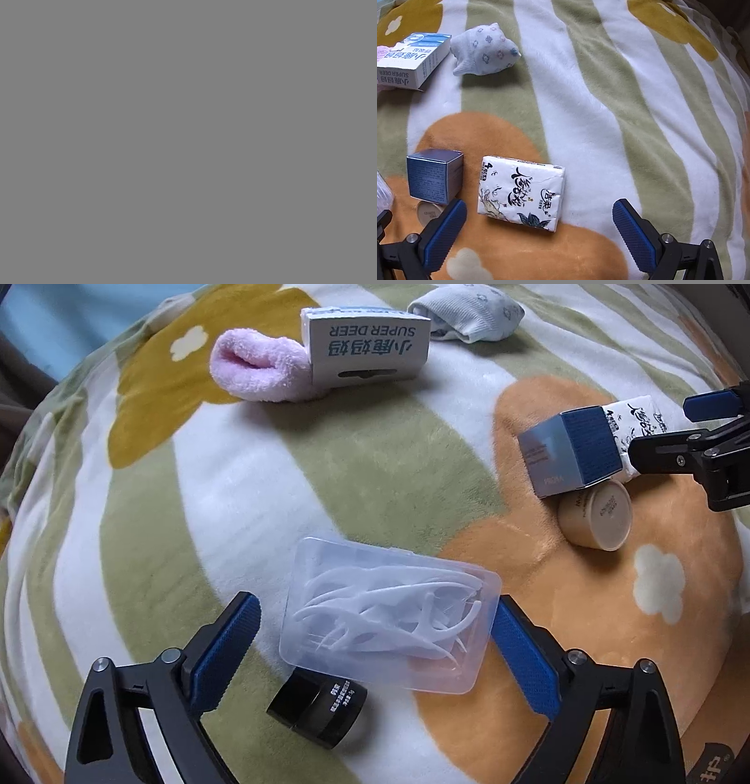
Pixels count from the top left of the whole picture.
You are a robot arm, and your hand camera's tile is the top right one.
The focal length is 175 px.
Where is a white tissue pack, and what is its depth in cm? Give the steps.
Pixel: (521, 193)
Edges: (515, 223), (525, 161)
Apparent span = sqrt((525 - 515)^2 + (223 - 161)^2) = 63 px
Real span ≈ 4.6 cm
Distance = focal length * real span / apparent span = 175 * 4.6 / 63 = 12.8 cm
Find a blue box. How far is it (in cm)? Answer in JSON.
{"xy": [435, 179], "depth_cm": 10.9}
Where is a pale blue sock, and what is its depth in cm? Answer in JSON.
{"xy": [484, 49], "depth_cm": 13.1}
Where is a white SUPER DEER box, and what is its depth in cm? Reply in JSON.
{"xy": [414, 62], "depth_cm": 12.2}
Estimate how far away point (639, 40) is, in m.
0.182
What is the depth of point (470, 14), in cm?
17.7
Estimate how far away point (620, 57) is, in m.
0.183
